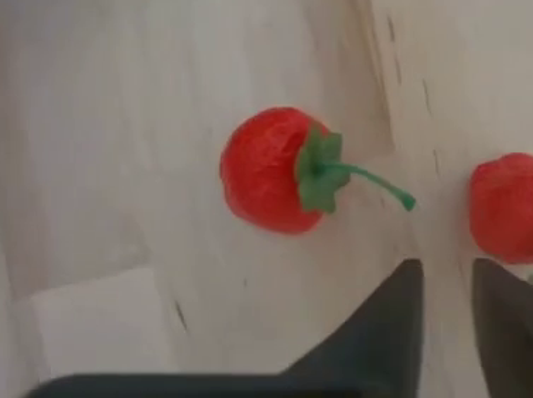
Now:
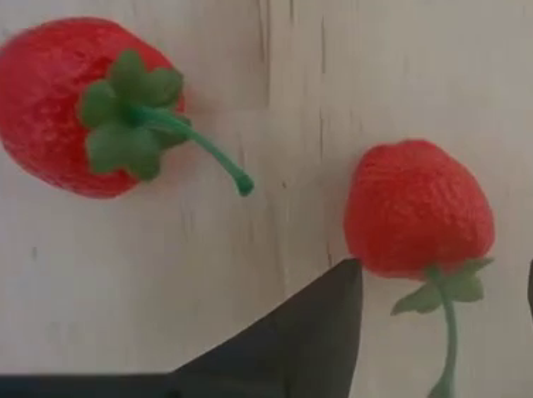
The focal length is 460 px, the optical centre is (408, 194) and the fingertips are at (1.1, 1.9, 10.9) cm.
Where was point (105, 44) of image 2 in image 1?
[294, 123]
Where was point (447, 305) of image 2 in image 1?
out of view
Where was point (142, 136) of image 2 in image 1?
[324, 182]
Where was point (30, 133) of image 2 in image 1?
[257, 192]
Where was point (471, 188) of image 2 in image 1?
out of view
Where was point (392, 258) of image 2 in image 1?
[515, 248]
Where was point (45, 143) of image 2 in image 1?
[264, 198]
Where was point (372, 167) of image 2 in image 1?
[484, 180]
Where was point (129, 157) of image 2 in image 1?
[320, 198]
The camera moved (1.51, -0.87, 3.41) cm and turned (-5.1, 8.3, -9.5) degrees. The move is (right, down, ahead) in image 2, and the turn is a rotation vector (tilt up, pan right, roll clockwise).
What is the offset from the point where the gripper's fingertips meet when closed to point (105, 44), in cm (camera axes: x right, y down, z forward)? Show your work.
Match in image 1: (294, 123)
Lens distortion: small
Corrected for the turn = (294, 123) rotated by (5.1, -8.3, 9.5) degrees = (235, 51)
Parallax in x = 235 - 105 = 130 px
Pixels from centre = 235 - 408 = -173 px
Depth = (focal length * move right - pixels from centre * move ahead) / parallax = (460 * 1.51 - (-173) * 3.41) / 130 = (694.6 - (-589.93)) / 130 = 1284.53 / 130 = 9.9 cm
Right of the camera = (x - centre x) * depth / focal length = (105 - 408) * 9.9 / 460 = -6.5 cm
Down from the camera = (y - centre y) * depth / focal length = (44 - 194) * 9.9 / 460 = -3.2 cm
From the fingertips = (right, down, depth) - fingertips = (-6.5, -3.2, 9.9) - (1.1, 1.9, 10.9) = (-7.6, -5.1, -1.0) cm
Is that point where the fingertips would close? no
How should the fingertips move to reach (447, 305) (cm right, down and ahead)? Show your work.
Match in image 1: out of view, so can't triangulate
Depth by eye ≈ 14.6 cm
Right of the camera = (x - centre x) * depth / focal length = (447 - 408) * 14.6 / 460 = 1.2 cm
Down from the camera = (y - centre y) * depth / focal length = (305 - 194) * 14.6 / 460 = 3.5 cm
From the fingertips = (right, down, depth) - fingertips = (1.2, 3.5, 14.6) - (1.1, 1.9, 10.9) = (0.1, 1.6, 3.7) cm
Is that point where the fingertips would close? no
